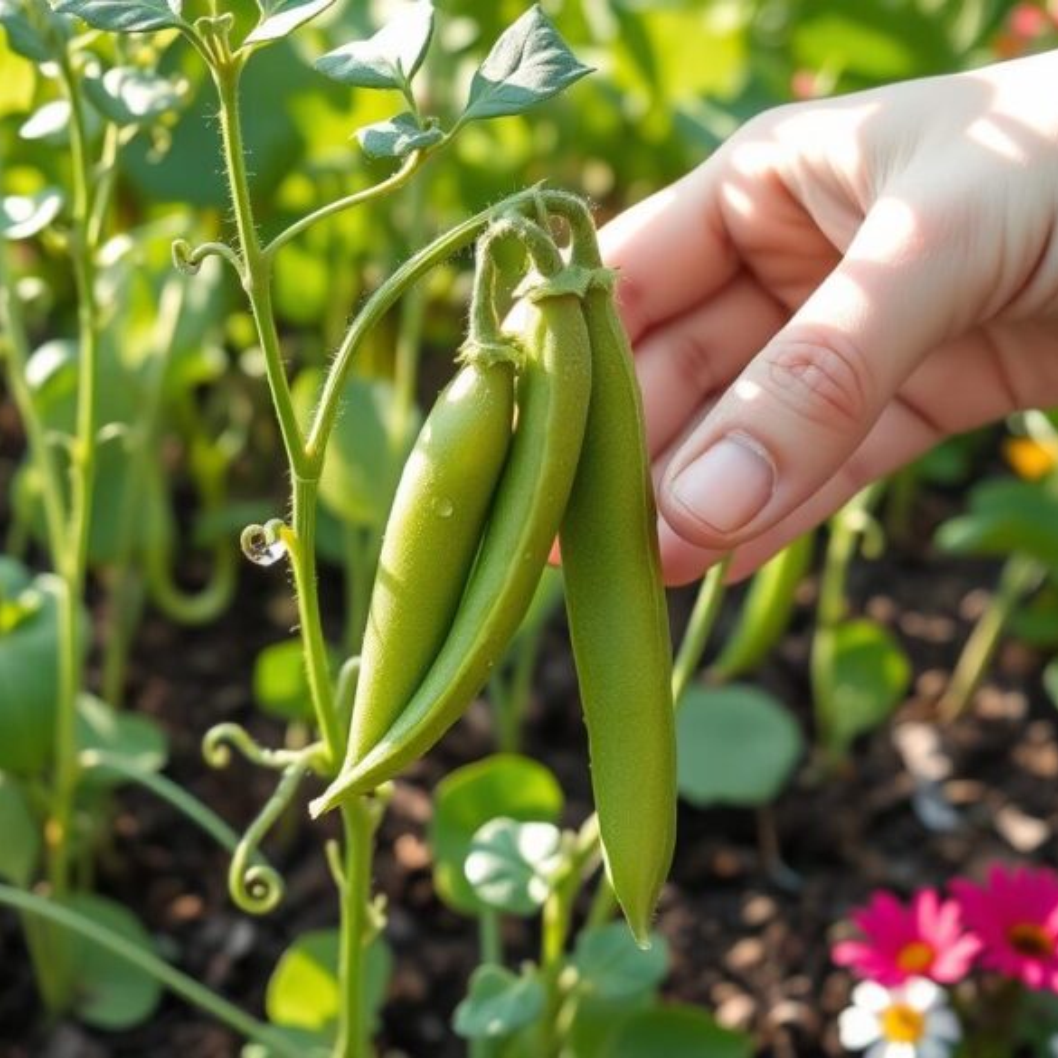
The distance from the camera to the bumpy pea pod at pixel (621, 615) is 48 centimetres.
From the bumpy pea pod at pixel (621, 615) to the pink flower at pixel (1039, 928) it is 22 centimetres.
From the lens, the pink flower at pixel (1039, 928) is about 65 centimetres away.
Measured from the camera, the surface at (219, 765) is 77 centimetres away.
The surface at (518, 346) sits 47 centimetres from the camera.
Between the surface at (570, 366) and the surface at (950, 118), the lens is nearest to the surface at (570, 366).
The surface at (950, 118) and the surface at (518, 346) are 14 centimetres apart.
